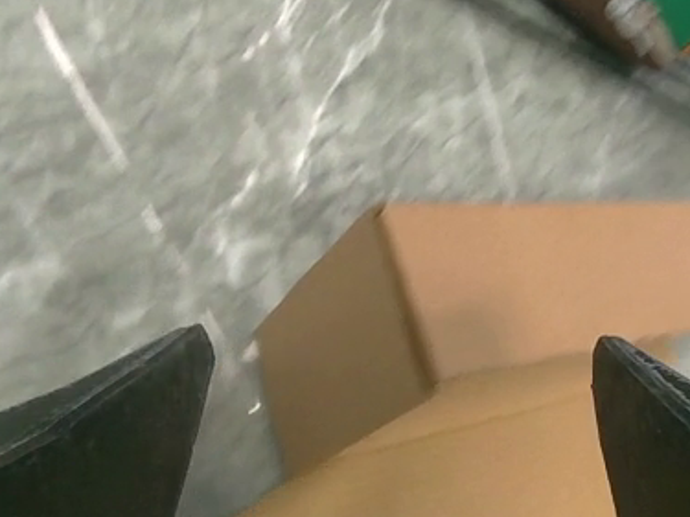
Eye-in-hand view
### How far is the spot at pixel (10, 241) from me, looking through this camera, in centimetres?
23.0

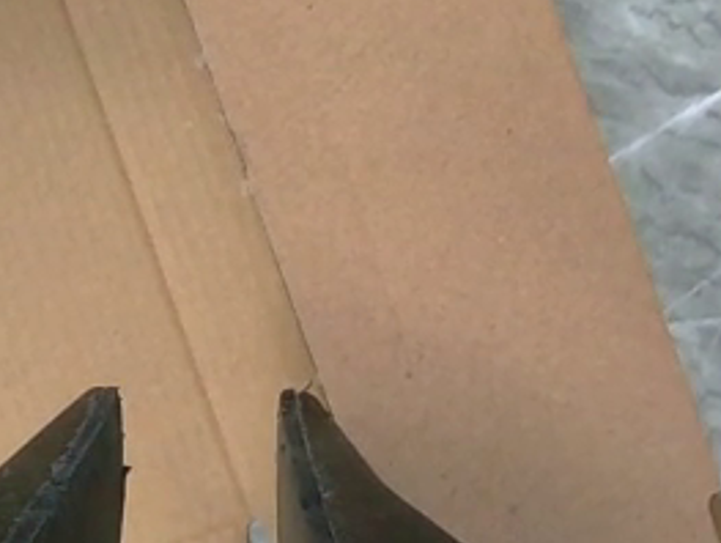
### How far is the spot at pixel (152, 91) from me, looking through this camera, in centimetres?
23.3

